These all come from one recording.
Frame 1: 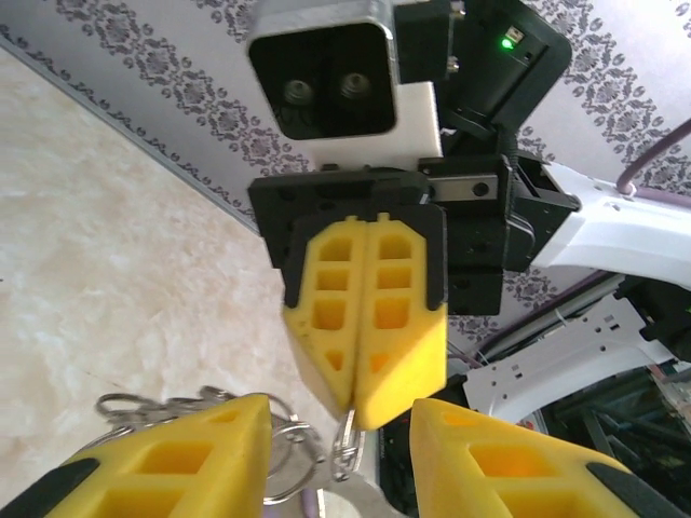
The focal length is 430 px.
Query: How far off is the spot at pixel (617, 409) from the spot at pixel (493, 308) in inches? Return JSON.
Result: {"answer_in": 151.9}
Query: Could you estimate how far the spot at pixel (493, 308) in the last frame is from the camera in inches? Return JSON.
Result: {"answer_in": 7.3}
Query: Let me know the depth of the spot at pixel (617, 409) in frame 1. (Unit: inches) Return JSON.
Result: {"answer_in": 127.5}
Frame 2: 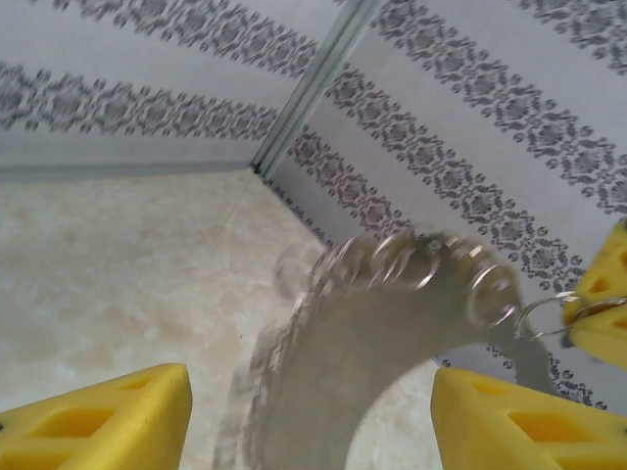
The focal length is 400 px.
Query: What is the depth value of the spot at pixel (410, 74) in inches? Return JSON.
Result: {"answer_in": 25.6}
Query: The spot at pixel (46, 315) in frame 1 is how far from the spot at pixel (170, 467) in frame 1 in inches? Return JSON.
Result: {"answer_in": 14.1}
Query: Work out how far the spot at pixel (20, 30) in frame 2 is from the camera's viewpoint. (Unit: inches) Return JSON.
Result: {"answer_in": 14.0}
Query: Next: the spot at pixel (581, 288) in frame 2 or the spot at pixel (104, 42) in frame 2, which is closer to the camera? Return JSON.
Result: {"answer": "spot at pixel (581, 288) in frame 2"}
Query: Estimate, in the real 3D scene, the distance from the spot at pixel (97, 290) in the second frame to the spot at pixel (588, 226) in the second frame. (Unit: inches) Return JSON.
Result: {"answer_in": 24.5}
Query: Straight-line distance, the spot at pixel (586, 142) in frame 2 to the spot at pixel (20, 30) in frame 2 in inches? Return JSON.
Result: {"answer_in": 26.2}
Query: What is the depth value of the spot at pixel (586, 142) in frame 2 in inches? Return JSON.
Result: {"answer_in": 21.6}
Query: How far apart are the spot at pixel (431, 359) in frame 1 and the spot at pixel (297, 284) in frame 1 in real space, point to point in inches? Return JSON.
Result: {"answer_in": 1.9}
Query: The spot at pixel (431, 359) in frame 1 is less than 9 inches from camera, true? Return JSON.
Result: {"answer": true}
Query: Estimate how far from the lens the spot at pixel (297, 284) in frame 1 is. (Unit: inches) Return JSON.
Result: {"answer_in": 5.3}
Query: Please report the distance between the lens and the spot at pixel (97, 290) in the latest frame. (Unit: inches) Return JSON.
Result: {"answer_in": 14.6}
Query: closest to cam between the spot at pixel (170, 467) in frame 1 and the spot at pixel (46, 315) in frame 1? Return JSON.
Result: {"answer": "spot at pixel (170, 467) in frame 1"}
